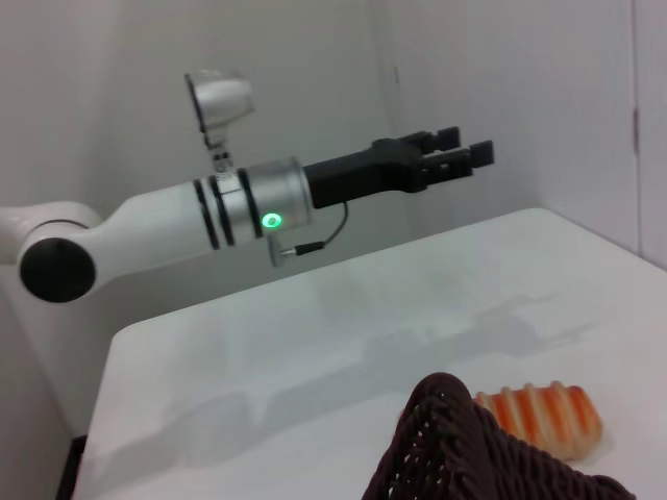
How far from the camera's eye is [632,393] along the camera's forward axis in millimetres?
509

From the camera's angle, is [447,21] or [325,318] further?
[447,21]

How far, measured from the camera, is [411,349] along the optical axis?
0.63m

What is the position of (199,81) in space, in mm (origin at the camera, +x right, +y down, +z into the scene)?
(-96, -116, 434)

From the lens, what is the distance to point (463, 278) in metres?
0.75

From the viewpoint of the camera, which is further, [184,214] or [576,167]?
[576,167]

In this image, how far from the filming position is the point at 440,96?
3.861 ft

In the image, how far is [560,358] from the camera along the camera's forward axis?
1.869ft

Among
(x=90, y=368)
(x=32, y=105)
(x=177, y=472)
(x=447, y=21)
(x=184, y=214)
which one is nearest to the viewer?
(x=184, y=214)

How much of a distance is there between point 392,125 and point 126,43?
63.2 cm

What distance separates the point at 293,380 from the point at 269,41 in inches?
41.15

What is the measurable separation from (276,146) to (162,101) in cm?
28.9

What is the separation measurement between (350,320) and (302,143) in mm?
951

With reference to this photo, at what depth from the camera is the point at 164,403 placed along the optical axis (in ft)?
2.11

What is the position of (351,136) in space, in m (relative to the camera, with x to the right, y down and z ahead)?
(0.028, -0.292, 1.607)

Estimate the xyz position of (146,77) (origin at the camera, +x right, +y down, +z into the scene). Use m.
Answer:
(-0.437, -0.393, 1.433)

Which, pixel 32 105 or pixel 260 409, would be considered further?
pixel 32 105

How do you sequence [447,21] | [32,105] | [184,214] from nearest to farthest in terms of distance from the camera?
[184,214]
[447,21]
[32,105]

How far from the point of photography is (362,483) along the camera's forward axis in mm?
483

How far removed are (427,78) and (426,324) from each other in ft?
2.23

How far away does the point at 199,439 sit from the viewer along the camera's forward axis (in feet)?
1.89

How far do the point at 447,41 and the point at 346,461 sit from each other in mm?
791

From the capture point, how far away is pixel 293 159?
0.49 meters
